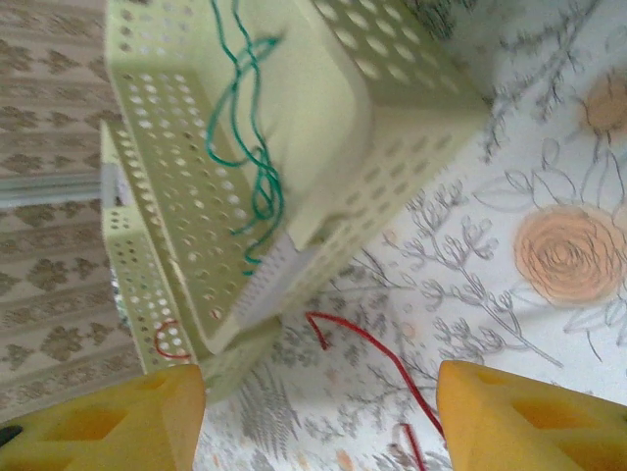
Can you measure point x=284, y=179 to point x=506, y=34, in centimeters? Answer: 17.5 cm
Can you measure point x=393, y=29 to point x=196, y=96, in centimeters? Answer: 26.7 cm
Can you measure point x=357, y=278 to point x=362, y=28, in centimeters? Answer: 15.2 cm
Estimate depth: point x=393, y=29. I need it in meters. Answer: 0.150 m
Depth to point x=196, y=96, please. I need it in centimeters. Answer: 36.6 cm
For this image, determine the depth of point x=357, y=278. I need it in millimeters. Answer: 248 mm
